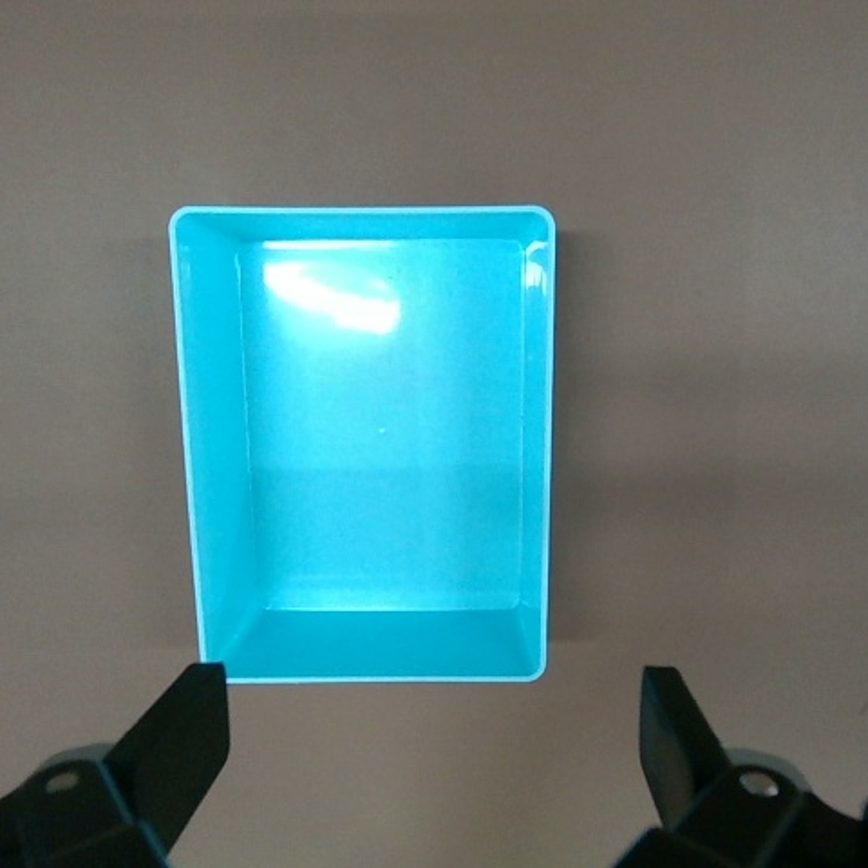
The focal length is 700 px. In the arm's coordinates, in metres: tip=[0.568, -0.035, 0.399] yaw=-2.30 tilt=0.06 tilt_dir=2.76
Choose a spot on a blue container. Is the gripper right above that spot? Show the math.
Blue container: pixel (366, 348)
Spot straight below the gripper: (455, 449)
Offset right in the image ≈ -0.068 m
Offset up in the image ≈ 0.081 m
Image right, in the arm's axes = (cos(yaw), sin(yaw)) = (cos(-2.30), sin(-2.30)) = (-0.666, -0.746)
Image up, in the arm's axes = (-sin(yaw), cos(yaw)) = (0.746, -0.666)
Move = offset right · image right + offset up · image up = -0.068 · (-0.666, -0.746) + 0.081 · (0.746, -0.666) = (0.106, -0.003) m
Goal = tip + move = (0.568, -0.035) + (0.106, -0.003) = (0.674, -0.038) m
Distance to move = √(0.106² + (-0.003)²) = 0.106 m
Lined up (within 0.02 m)? 0.106 ≥ 0.02, so no
